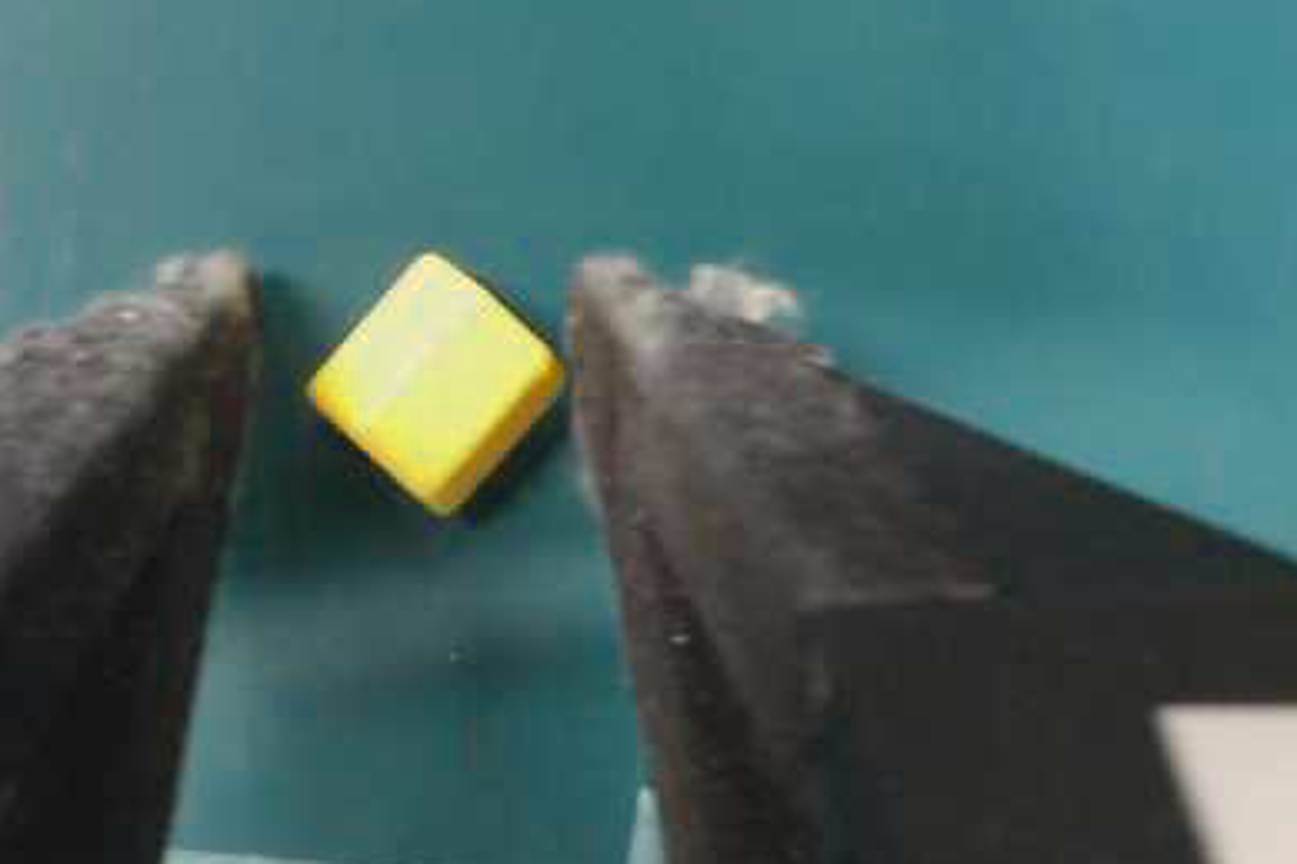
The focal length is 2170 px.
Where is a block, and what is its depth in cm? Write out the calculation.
Location: (435, 375)
Opposite edges: (372, 469), (514, 306)
Apparent span = √((514 - 372)² + (469 - 306)²) = 216 px
True span ≈ 1.4 cm
Distance from the camera = focal length · true span / apparent span = 2170 · 1.4 / 216 = 14.1 cm
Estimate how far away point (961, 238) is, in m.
0.166
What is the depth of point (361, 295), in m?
0.156
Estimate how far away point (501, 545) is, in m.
0.160
